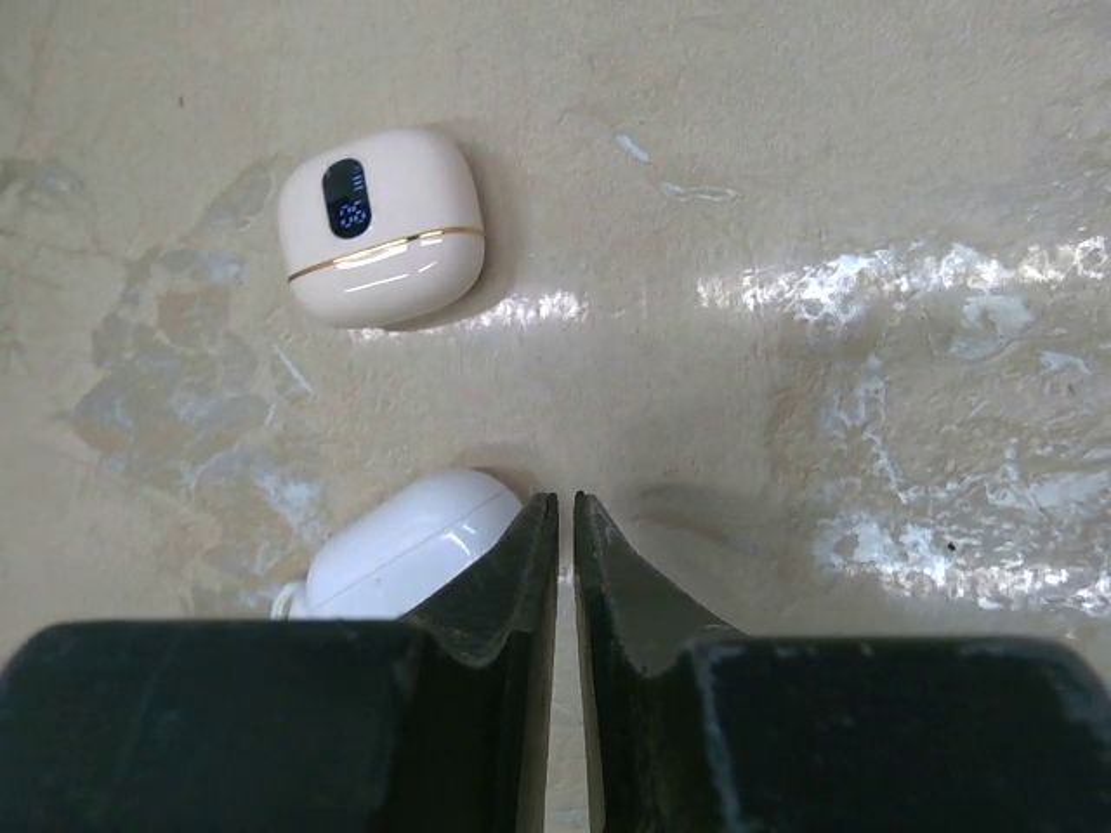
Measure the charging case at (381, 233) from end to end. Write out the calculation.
Actual size: about 4.4 cm
Endpoints: (361, 139), (401, 322)
Size in pixels = sqrt((401 - 361)^2 + (322 - 139)^2) = 187 px
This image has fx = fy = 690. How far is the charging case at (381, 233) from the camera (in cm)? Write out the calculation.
Depth = focal length * actual size / size in pixels = 690 * 4.4 / 187 = 16.2 cm
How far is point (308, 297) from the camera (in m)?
0.170
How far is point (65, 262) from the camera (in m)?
0.222
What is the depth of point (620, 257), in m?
0.166
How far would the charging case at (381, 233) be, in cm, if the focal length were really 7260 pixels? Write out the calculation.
Depth = focal length * actual size / size in pixels = 7260 * 4.4 / 187 = 170.8 cm
